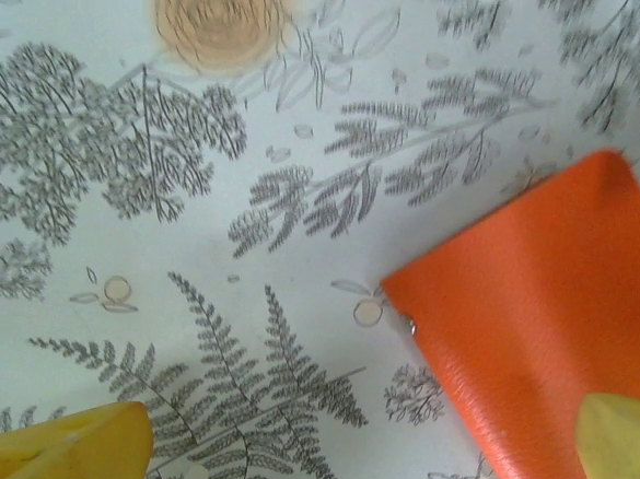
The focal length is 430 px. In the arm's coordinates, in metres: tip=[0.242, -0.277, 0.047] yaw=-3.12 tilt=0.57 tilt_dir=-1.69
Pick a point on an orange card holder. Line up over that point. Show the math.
Orange card holder: at (533, 308)
Spot straight below the gripper: (351, 391)
Offset right in the picture ~ 0.049 m
Offset up in the picture ~ 0.024 m
Picture right, in the arm's axes = (cos(yaw), sin(yaw)) = (cos(-3.12), sin(-3.12)) = (-1.000, -0.022)
Picture up, in the arm's axes = (-sin(yaw), cos(yaw)) = (0.022, -1.000)
Move = offset right * picture right + offset up * picture up = 0.049 * (-1.000, -0.022) + 0.024 * (0.022, -1.000) = (-0.048, -0.025) m
Goal = tip + move = (0.242, -0.277) + (-0.048, -0.025) = (0.194, -0.302) m
Length of the move = sqrt((-0.048)**2 + (-0.025)**2) = 0.054 m
Already lined up (within 0.02 m)? 0.054 >= 0.02, so no
